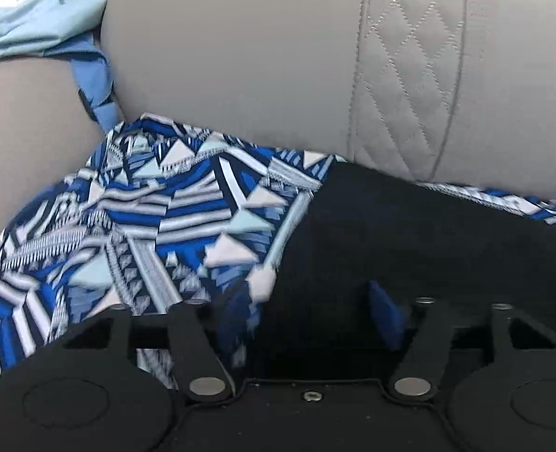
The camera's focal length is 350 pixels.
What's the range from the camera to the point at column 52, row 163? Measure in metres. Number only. 0.281
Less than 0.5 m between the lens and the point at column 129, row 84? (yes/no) yes
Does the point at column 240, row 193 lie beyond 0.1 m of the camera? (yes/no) yes
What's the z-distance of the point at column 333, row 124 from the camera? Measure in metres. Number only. 0.283
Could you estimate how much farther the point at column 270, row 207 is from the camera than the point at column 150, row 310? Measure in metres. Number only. 0.074
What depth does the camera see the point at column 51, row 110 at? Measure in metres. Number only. 0.287
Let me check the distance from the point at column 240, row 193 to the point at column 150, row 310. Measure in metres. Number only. 0.124
